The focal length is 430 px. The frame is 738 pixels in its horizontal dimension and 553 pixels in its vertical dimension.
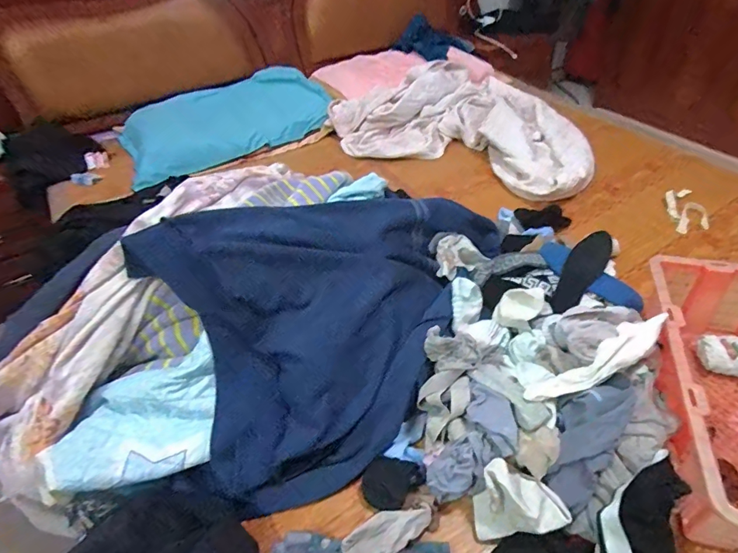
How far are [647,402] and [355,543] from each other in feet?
1.53

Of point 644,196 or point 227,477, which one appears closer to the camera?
point 227,477

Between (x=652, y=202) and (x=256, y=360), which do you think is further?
(x=652, y=202)

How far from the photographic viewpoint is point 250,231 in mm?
675

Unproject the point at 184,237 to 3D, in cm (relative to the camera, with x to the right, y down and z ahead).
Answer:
(-25.9, -5.5, 63.8)

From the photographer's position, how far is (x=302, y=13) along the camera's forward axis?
1.69 m

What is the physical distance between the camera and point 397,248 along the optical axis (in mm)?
780

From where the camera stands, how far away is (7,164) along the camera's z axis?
1.28 metres

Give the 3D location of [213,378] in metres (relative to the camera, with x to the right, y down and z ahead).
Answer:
(-0.226, 0.151, 0.656)

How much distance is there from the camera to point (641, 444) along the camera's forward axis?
547mm

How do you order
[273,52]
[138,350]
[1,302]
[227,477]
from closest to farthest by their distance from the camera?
[227,477], [138,350], [1,302], [273,52]

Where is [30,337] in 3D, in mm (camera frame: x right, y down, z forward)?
(-478, 87, 664)

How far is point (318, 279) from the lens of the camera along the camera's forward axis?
686 mm

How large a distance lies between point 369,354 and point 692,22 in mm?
2285

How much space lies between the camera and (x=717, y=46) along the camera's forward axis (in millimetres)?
1776

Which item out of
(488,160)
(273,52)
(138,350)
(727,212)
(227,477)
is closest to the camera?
(227,477)

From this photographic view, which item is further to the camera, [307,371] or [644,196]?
[644,196]

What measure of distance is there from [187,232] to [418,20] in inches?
61.88

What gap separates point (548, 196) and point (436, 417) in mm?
723

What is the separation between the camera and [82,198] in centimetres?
128.1

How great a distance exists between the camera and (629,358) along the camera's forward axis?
58.1 centimetres

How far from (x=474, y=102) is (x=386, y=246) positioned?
943mm

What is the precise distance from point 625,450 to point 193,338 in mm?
636
